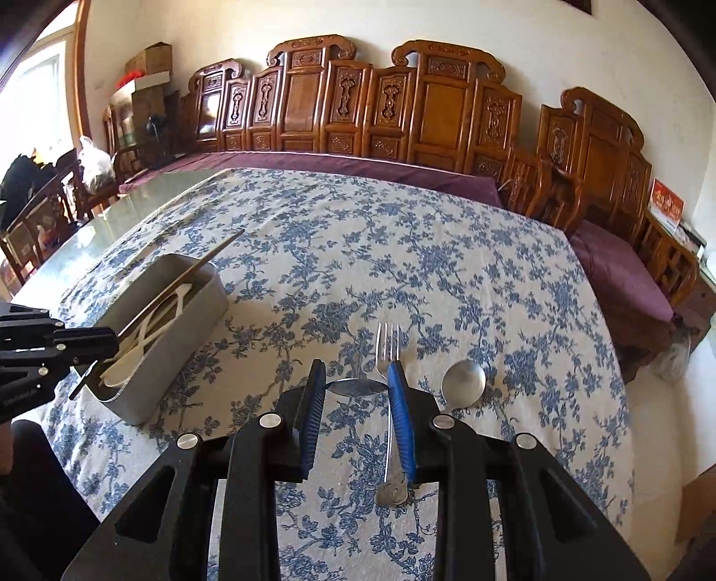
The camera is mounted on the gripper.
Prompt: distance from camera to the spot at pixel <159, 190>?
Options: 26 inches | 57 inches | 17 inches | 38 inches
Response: 26 inches

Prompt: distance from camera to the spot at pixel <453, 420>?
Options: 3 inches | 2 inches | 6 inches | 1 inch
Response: 3 inches

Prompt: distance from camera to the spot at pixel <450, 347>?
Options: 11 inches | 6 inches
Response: 11 inches

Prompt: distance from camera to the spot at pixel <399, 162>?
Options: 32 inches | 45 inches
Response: 45 inches

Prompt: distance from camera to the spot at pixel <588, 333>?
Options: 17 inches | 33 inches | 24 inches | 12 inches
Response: 12 inches

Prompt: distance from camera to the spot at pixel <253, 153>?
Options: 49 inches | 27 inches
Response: 49 inches

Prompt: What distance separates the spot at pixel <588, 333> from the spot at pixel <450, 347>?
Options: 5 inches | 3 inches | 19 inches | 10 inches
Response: 10 inches

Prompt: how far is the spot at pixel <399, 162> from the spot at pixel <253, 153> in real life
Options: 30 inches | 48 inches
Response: 30 inches

